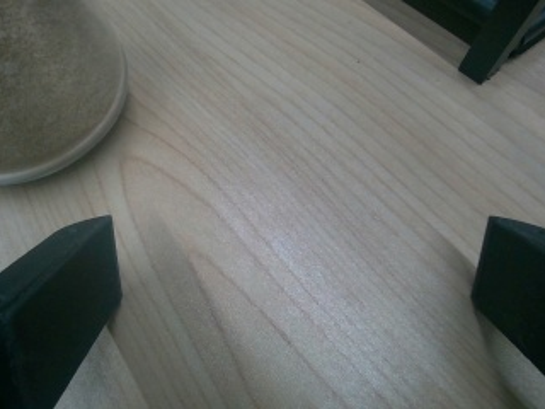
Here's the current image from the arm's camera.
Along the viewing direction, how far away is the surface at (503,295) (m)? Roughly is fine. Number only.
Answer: 0.09
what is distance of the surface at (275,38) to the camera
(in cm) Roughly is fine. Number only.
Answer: 18
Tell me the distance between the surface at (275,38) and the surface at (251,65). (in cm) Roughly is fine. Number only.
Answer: 2
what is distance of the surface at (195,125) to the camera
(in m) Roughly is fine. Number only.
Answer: 0.16
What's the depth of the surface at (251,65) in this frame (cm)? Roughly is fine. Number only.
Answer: 17
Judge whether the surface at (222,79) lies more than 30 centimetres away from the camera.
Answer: no
